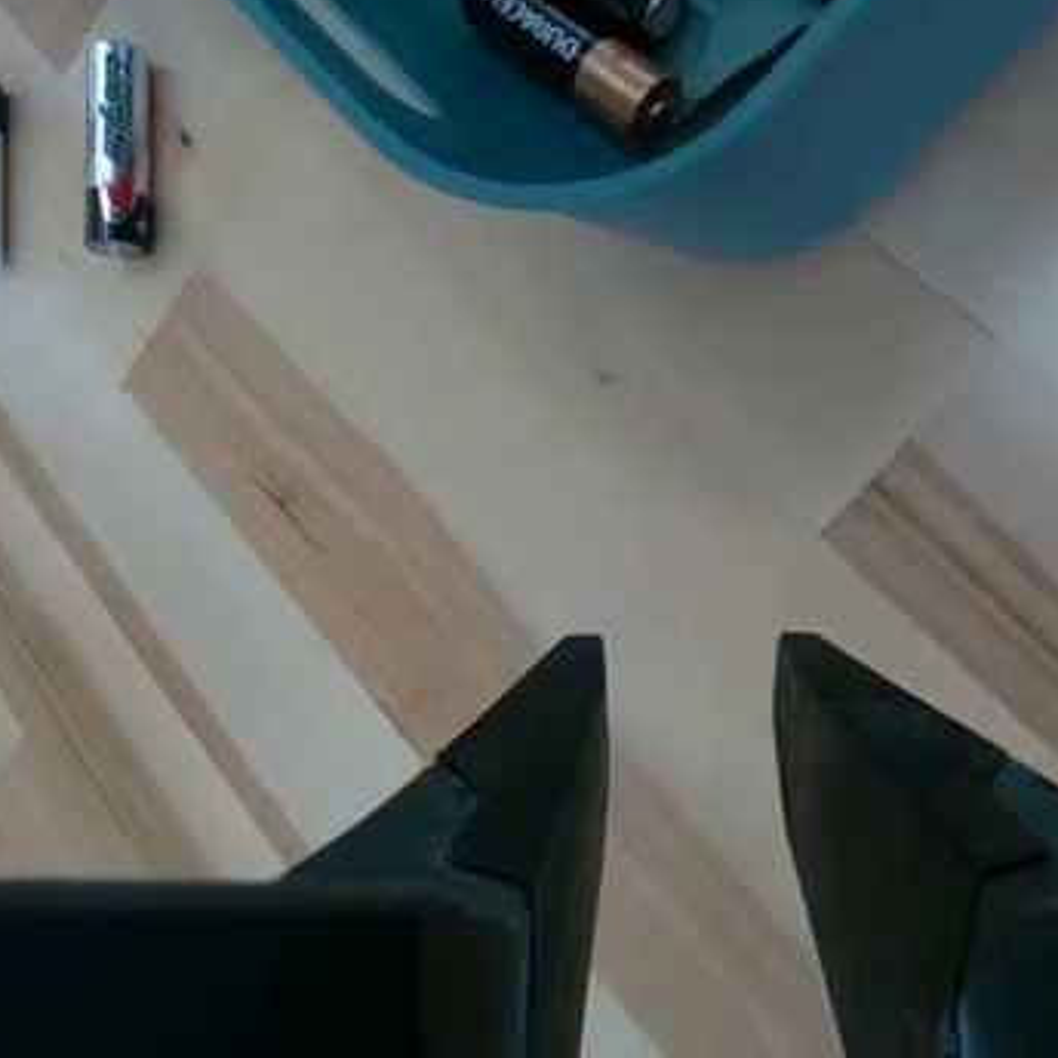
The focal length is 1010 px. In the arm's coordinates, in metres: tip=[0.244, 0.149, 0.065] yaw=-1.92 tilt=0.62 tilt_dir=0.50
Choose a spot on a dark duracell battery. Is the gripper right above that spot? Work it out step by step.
Dark duracell battery: at (585, 63)
Spot straight below the gripper: (838, 635)
Gap right in the image ≈ -0.040 m
Gap up in the image ≈ 0.100 m
Image right, in the arm's axes = (cos(yaw), sin(yaw)) = (cos(-1.92), sin(-1.92)) = (-0.342, -0.940)
Image up, in the arm's axes = (-sin(yaw), cos(yaw)) = (0.940, -0.342)
Move = gap right × image right + gap up × image up = -0.040 × (-0.342, -0.940) + 0.100 × (0.940, -0.342) = (0.108, 0.003) m
Target = tip + move = (0.244, 0.149) + (0.108, 0.003) = (0.352, 0.152) m
Length of the move = √(0.108² + 0.003²) = 0.108 m
Lined up (within 0.02 m)? 0.108 ≥ 0.02, so no
